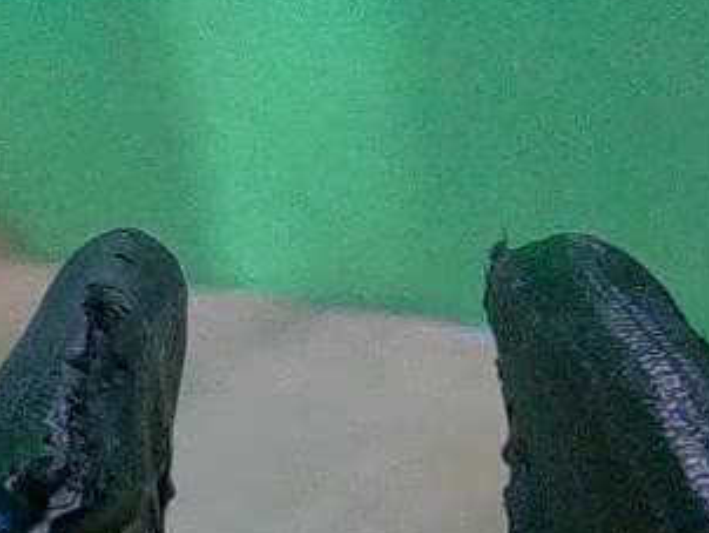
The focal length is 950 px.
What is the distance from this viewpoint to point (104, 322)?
0.246 feet

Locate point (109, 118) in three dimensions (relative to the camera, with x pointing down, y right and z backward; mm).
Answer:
(-58, -97, -364)

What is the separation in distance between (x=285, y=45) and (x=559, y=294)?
252 millimetres

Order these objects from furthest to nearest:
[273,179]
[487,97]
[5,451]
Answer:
[273,179]
[487,97]
[5,451]

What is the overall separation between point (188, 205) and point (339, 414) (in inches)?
4.11

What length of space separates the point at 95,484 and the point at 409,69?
25.8cm

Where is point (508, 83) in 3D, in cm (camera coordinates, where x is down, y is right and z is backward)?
(-5.7, 4.7, -29.7)

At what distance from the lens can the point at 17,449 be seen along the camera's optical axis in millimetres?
62

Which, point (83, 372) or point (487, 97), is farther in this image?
point (487, 97)

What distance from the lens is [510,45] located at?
0.952 feet

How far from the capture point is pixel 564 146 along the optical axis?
0.300 m

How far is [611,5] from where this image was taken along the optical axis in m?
0.273

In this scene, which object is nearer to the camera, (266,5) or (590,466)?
(590,466)

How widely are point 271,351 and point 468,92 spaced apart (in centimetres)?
12.4

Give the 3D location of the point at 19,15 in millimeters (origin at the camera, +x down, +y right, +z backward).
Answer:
(-98, -131, -355)

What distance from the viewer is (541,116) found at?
0.298 meters

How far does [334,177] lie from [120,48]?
9.4 centimetres

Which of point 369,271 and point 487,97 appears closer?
point 487,97

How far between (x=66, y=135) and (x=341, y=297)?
0.130 m

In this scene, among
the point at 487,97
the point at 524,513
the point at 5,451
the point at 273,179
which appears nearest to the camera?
the point at 5,451

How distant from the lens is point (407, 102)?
1.028 ft

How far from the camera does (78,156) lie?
379mm

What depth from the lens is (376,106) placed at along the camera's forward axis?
1.043 feet
